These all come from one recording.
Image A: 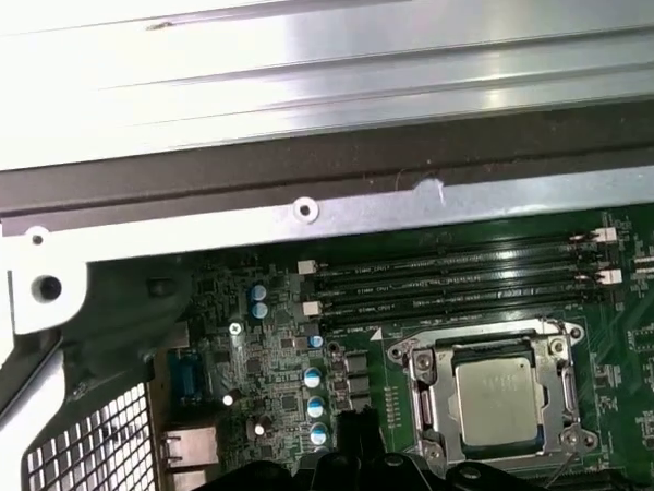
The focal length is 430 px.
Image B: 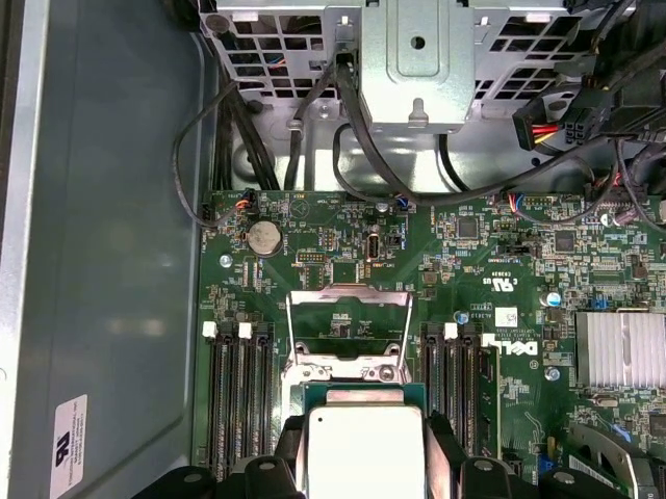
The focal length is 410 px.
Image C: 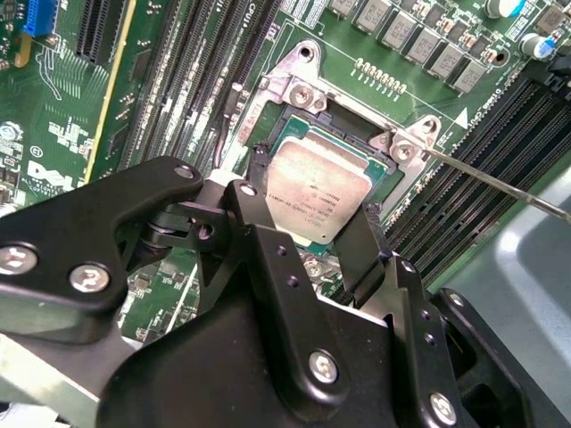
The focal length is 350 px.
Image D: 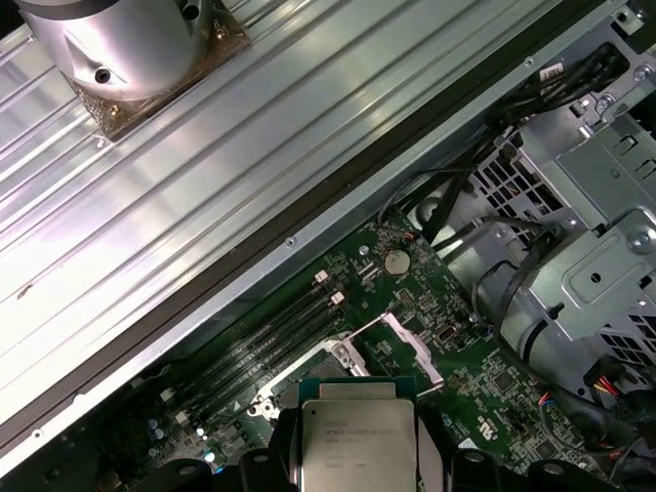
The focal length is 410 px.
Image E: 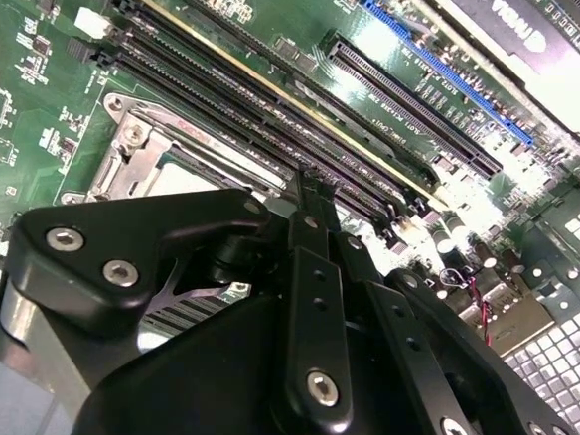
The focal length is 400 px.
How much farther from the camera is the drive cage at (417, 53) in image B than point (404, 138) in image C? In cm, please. 3.7 cm
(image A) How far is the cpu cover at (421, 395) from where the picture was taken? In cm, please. roughly 22.0 cm
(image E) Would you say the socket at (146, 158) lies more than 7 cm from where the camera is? yes
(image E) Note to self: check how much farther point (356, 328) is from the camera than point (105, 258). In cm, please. roughly 2.3 cm
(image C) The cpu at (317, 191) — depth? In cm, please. roughly 14.6 cm
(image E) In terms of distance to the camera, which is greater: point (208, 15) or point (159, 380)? point (208, 15)
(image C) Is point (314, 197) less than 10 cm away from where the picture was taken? no
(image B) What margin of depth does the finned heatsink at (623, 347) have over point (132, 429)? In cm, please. roughly 5.3 cm
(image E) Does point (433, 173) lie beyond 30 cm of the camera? no
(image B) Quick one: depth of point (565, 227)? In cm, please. roughly 24.7 cm
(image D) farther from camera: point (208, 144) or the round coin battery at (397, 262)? point (208, 144)
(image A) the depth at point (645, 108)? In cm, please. roughly 7.8 cm
